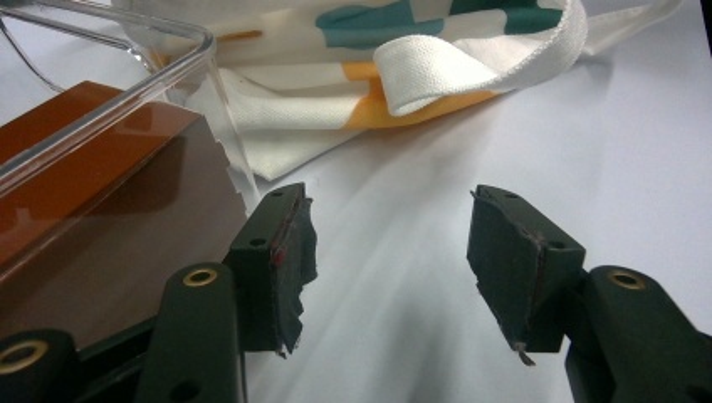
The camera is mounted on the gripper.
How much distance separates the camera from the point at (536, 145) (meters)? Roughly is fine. 0.18 m
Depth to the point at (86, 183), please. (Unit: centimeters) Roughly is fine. 8 cm
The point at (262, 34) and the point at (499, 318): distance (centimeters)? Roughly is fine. 14 cm
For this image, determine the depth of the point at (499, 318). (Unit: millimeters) 85 mm
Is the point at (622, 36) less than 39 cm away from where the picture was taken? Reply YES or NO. YES
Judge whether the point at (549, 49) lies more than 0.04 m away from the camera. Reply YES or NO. YES
